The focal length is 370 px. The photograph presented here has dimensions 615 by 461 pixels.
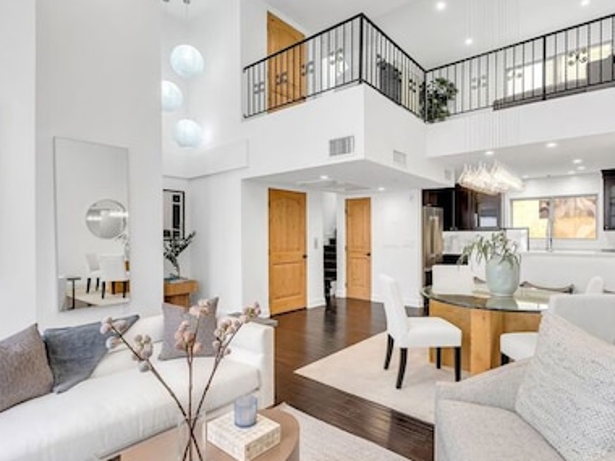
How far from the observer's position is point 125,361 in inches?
99.3

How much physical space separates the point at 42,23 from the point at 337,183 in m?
4.18

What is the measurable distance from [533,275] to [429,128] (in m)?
2.56

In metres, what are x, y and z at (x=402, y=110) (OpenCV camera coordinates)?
(1.31, -1.64, 5.11)

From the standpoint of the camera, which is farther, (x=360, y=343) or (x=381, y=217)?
(x=381, y=217)

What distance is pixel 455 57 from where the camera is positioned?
7.94m

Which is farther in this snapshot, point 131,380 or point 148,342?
point 131,380

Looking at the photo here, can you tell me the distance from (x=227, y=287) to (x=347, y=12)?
5159 millimetres

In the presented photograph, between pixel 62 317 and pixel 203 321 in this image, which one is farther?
pixel 62 317

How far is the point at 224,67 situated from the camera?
600cm

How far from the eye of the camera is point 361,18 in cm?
455

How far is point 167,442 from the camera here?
1.68 metres

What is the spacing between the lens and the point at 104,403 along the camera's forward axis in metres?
1.96

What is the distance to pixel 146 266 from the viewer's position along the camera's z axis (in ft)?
12.9

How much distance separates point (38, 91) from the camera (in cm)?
331

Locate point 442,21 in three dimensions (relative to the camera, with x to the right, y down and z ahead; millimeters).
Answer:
(2464, -3777, 6756)

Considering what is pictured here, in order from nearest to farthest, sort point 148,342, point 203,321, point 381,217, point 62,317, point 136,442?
point 148,342, point 136,442, point 203,321, point 62,317, point 381,217

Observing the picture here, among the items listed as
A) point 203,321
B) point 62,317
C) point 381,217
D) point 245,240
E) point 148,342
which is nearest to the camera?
point 148,342

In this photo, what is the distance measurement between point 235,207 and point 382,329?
9.18 feet

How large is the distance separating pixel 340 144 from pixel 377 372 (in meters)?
2.58

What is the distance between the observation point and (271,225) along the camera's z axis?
6294mm

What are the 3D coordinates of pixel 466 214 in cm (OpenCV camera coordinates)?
(336, -33, 774)

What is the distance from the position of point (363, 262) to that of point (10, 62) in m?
6.20
